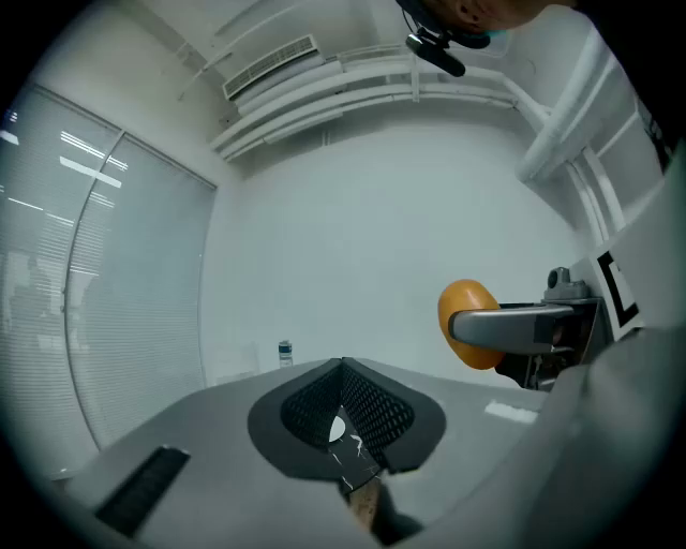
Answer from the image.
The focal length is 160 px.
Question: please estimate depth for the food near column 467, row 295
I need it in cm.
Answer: 12.7 cm.

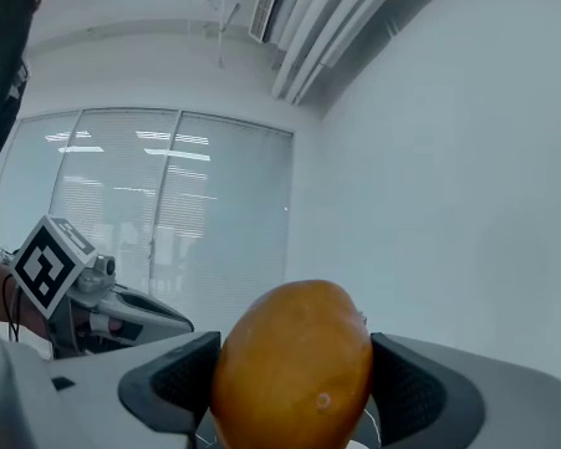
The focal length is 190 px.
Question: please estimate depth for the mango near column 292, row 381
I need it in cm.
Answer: 4.6 cm.

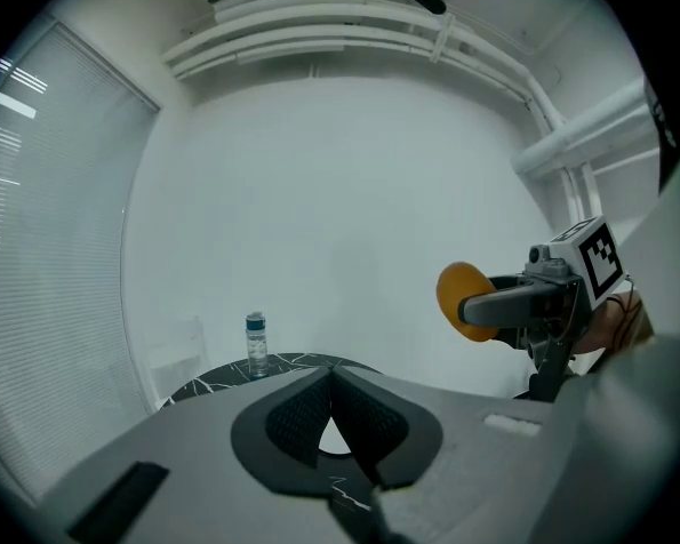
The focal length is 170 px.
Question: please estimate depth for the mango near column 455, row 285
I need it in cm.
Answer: 15.6 cm.

